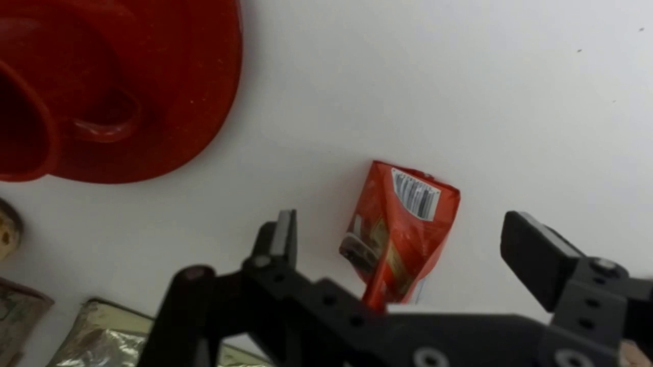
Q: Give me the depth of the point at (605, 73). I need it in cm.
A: 23.7 cm
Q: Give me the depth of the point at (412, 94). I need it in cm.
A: 25.7 cm
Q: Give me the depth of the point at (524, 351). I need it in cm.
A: 8.4 cm
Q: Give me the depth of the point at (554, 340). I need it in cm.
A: 7.7 cm
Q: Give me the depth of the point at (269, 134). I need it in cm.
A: 28.5 cm
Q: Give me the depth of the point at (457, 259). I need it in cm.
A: 34.1 cm
